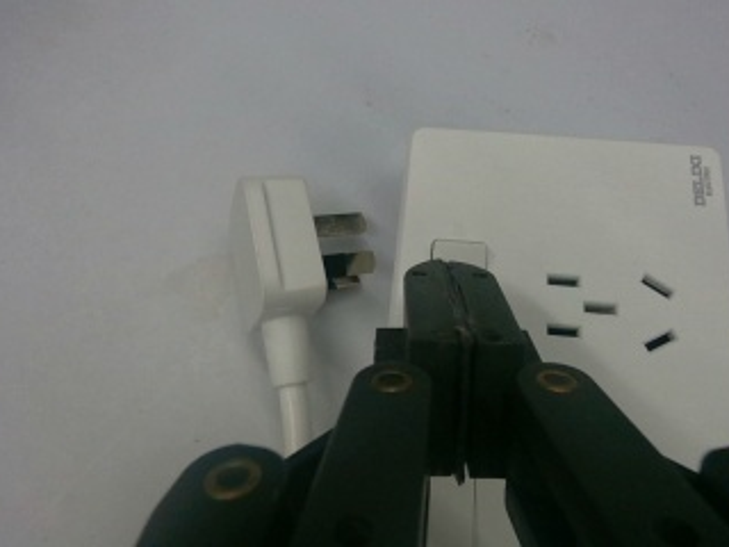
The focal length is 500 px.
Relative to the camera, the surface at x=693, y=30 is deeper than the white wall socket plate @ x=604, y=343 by 51 millimeters.
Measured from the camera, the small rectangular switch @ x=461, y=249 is 125 millimeters away.
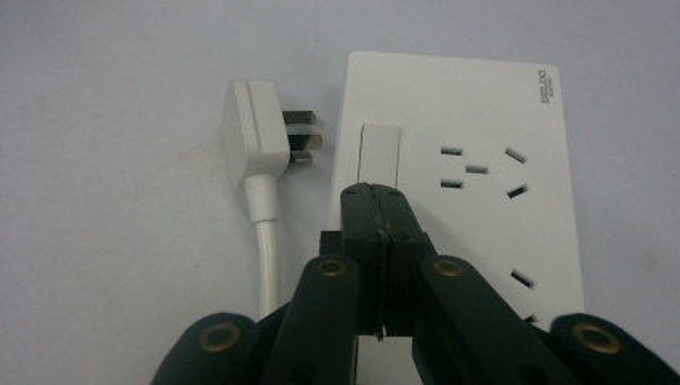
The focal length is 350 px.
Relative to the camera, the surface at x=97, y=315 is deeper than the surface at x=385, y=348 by 51 millimeters.
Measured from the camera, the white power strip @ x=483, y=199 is 121 millimeters away.
